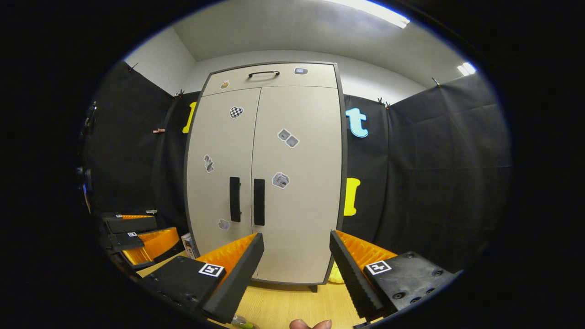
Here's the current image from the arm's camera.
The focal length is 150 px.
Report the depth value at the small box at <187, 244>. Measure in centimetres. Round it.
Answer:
about 45 cm
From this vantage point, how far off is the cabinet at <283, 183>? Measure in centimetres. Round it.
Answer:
about 40 cm
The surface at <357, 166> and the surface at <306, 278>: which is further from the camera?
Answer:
the surface at <357, 166>
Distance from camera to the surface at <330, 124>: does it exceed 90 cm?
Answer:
no
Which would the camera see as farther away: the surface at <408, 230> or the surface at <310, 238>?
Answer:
the surface at <408, 230>
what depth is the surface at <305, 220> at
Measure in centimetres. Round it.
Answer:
about 39 cm
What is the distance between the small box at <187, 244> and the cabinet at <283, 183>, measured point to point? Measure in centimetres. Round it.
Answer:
about 58 cm
